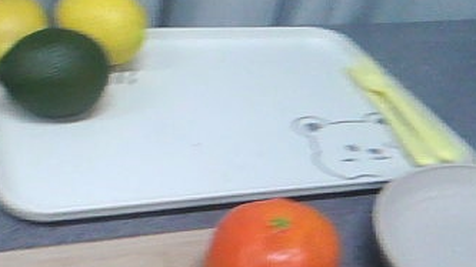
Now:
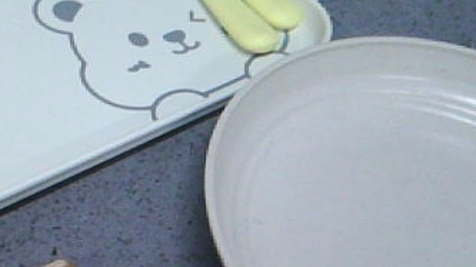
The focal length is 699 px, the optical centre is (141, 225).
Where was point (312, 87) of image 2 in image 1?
[454, 186]
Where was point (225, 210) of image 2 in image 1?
[386, 221]
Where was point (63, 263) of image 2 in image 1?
hidden
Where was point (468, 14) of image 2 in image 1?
out of view
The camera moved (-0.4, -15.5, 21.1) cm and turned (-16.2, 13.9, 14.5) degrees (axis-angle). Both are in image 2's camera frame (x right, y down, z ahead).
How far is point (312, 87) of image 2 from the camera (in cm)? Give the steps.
Same point in image 1: (454, 186)
Lens distortion: small
Corrected for the turn = (454, 186) rotated by (16.2, -13.9, -14.5) degrees = (238, -67)
Disparity in y = -67 - 87 = -154 px
Pixels from centre = -67 - 225 = -292 px
Depth = (focal length × move down - pixels from centre × move ahead) / disparity = (699 × (-15.5) - (-292) × 21.1) / (-154) = (-10834.5 - (-6161.2)) / (-154) = -4673.3 / (-154) = 30.3 cm
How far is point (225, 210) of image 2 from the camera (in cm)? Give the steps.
Same point in image 1: (386, 221)
Lens distortion: small
Corrected for the turn = (386, 221) rotated by (16.2, -13.9, -14.5) degrees = (182, -17)
Disparity in y = -17 - 210 = -227 px
Pixels from centre = -17 - 225 = -242 px
Depth = (focal length × move down - pixels from centre × move ahead) / disparity = (699 × (-15.5) - (-242) × 21.1) / (-227) = (-10834.5 - (-5106.2)) / (-227) = -5728.3 / (-227) = 25.2 cm
